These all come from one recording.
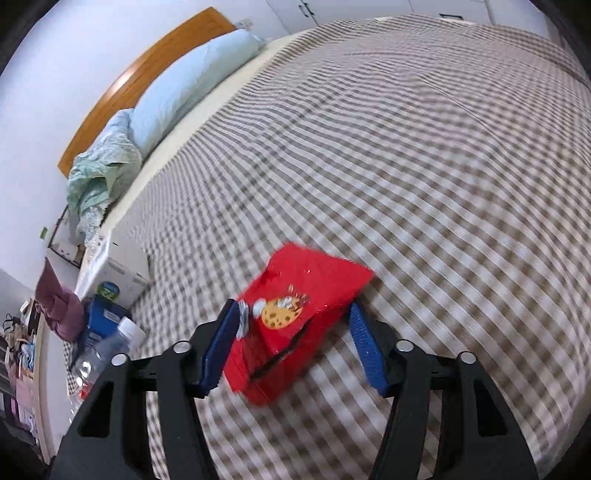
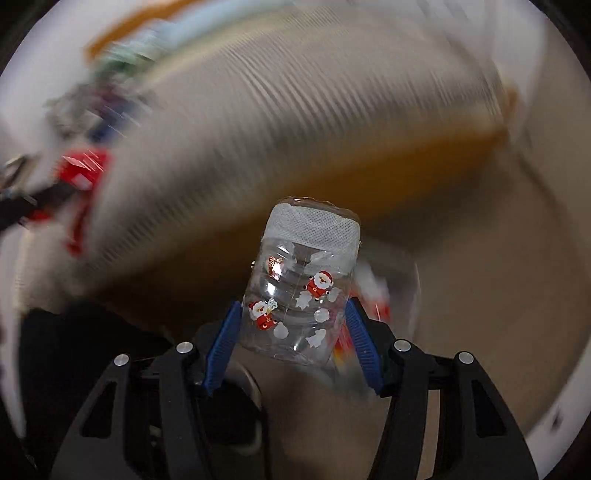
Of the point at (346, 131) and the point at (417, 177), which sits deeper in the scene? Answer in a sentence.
That would be the point at (417, 177).
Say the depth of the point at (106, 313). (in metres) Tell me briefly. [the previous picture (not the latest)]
About 0.196 m.
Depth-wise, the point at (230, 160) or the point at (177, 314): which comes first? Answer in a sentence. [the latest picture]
The point at (230, 160) sits closer.
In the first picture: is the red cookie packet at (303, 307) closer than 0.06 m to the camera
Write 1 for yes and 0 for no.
0
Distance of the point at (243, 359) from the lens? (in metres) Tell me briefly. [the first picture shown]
About 0.109 m from the camera.
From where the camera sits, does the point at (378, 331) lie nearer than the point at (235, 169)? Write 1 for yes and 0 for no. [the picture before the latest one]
1
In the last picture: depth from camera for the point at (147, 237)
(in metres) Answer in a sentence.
The point at (147, 237) sits about 0.295 m away.
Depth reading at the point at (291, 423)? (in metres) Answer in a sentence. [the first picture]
That's 0.096 m.
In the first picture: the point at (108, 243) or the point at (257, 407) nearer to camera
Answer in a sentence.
The closer one is the point at (257, 407).
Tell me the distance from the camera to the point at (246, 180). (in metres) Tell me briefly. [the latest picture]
Around 0.281 m.
